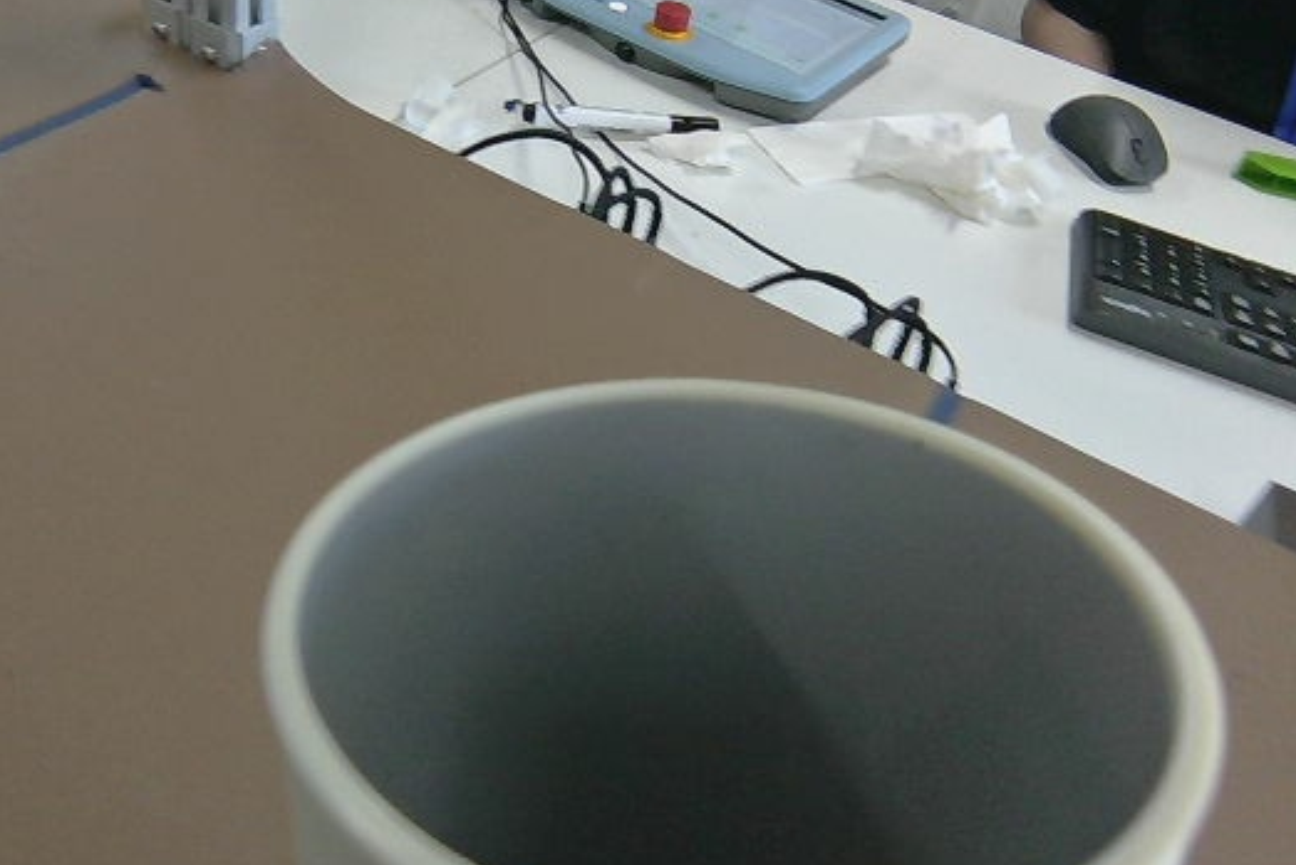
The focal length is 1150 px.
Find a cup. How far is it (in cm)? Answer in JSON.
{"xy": [700, 658], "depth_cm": 15.1}
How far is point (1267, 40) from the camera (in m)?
1.103
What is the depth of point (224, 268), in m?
0.469
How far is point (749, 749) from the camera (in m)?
0.154
